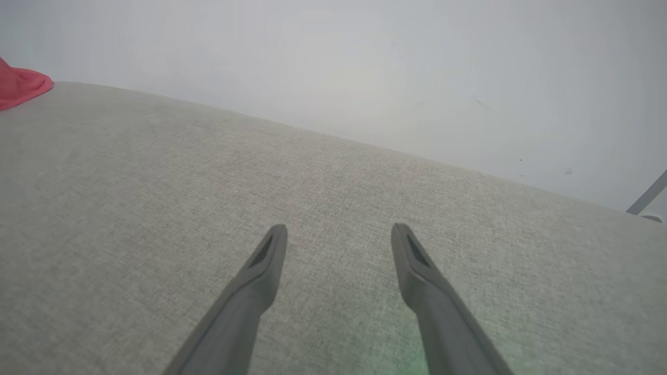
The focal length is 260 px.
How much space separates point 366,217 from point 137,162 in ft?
0.66

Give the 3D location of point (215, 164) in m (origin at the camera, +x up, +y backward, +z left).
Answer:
(0.020, -0.228, 0.104)

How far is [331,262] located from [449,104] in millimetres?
297

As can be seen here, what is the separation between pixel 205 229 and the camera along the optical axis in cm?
16.3

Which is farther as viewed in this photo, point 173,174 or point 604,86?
point 604,86

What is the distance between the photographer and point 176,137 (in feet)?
0.86

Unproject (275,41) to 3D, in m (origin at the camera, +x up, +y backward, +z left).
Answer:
(0.214, -0.378, 0.085)

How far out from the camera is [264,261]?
8.8 cm

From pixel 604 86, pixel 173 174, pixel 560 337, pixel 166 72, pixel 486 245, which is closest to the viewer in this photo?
pixel 560 337

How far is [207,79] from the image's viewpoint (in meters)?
0.46

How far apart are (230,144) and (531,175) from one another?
39.7 cm

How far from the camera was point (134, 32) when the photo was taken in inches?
18.28

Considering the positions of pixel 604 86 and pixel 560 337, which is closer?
pixel 560 337

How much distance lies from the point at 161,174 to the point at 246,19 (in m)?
0.29

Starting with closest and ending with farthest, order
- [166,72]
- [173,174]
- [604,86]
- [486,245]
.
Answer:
[486,245] → [173,174] → [604,86] → [166,72]

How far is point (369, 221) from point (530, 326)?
104 millimetres

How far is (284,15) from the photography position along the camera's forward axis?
35.3 cm

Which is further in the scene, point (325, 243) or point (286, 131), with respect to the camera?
point (286, 131)

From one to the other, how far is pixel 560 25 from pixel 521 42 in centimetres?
3.8

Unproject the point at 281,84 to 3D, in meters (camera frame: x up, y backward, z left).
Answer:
(0.165, -0.415, 0.083)

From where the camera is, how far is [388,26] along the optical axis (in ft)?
1.05

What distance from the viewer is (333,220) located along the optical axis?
0.580ft

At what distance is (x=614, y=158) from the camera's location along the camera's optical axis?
1.020ft
